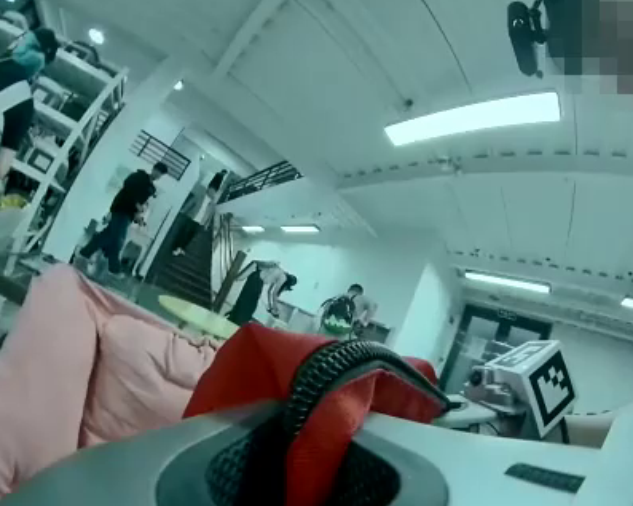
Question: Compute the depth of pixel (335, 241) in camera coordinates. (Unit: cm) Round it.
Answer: About 482 centimetres.

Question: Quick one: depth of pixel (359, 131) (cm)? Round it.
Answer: About 251 centimetres.

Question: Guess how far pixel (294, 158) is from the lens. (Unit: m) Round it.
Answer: About 2.99 metres.

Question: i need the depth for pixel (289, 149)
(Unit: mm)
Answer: About 2928 millimetres.

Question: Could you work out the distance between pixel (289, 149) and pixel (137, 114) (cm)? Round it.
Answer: About 172 centimetres.

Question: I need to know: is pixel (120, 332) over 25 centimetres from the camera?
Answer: Yes.

